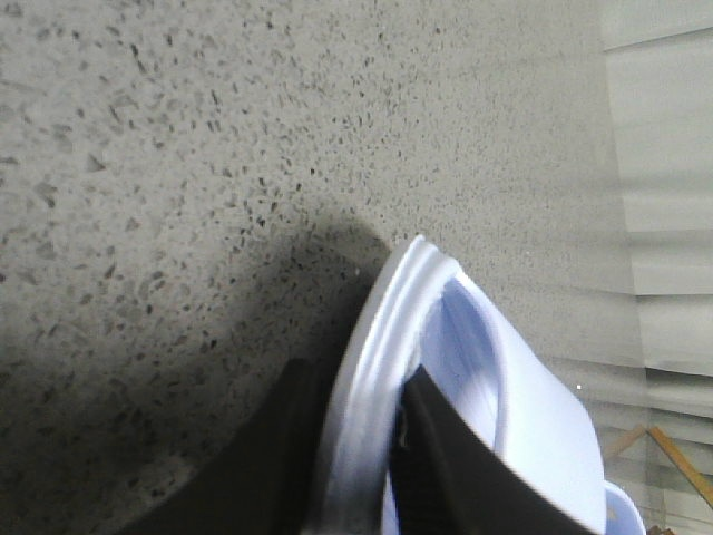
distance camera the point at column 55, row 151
In this image, the depth of the point at column 55, row 151 is roughly 10.0 centimeters.

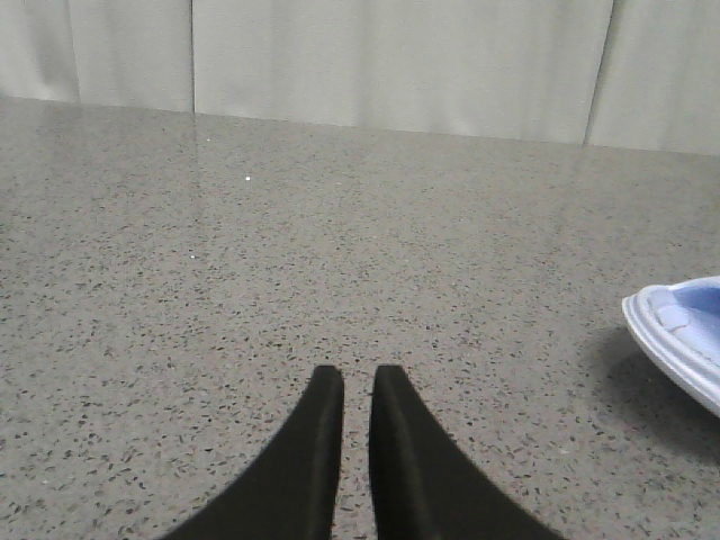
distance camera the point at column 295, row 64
In this image, the depth of the point at column 295, row 64 is roughly 57.9 centimeters.

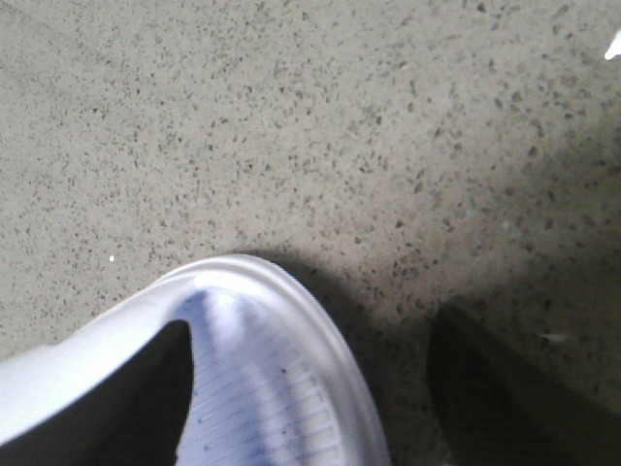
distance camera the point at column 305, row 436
In this image, the depth of the point at column 305, row 436 is roughly 12.5 centimeters.

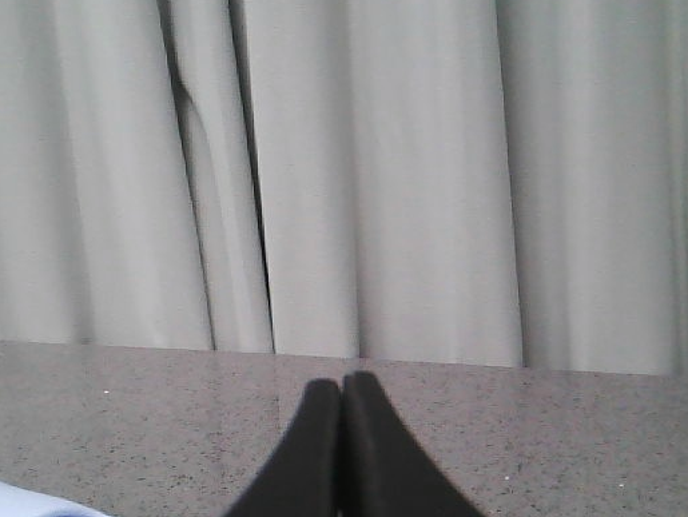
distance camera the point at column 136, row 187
In this image, the depth of the point at column 136, row 187 is roughly 72.8 centimeters.

